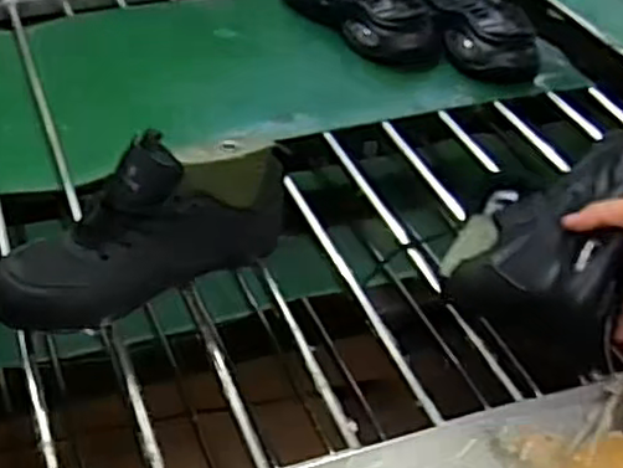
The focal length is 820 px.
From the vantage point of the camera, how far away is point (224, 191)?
2.139ft

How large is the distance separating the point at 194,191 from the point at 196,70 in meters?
0.391

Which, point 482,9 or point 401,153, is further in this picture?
point 482,9

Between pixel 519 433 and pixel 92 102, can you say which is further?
pixel 92 102

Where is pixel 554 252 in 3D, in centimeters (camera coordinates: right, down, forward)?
(18.3, 1.6, 64.9)

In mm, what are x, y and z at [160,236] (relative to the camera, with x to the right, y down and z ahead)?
(-119, 2, 636)

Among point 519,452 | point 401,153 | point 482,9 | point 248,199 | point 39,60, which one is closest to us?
point 519,452

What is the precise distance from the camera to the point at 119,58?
3.244 feet

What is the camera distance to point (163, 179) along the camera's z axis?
623 mm

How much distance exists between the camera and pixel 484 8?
107.0 centimetres

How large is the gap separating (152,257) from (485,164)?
390 millimetres

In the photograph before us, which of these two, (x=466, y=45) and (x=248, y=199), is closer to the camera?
(x=248, y=199)

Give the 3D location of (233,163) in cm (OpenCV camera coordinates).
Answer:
(-6.2, -5.6, 65.2)

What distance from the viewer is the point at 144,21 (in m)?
1.060

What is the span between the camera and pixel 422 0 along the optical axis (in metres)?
1.058

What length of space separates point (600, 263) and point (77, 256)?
38.7 cm

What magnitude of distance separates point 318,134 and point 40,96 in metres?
0.310

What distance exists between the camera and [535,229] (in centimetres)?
67.8

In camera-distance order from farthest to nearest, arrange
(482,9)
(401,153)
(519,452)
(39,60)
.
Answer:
(482,9)
(39,60)
(401,153)
(519,452)

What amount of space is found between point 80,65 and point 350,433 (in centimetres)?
59.6

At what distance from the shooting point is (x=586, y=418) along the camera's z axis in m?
0.578

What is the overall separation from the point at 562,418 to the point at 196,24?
2.297ft

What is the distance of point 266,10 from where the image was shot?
1.089 metres
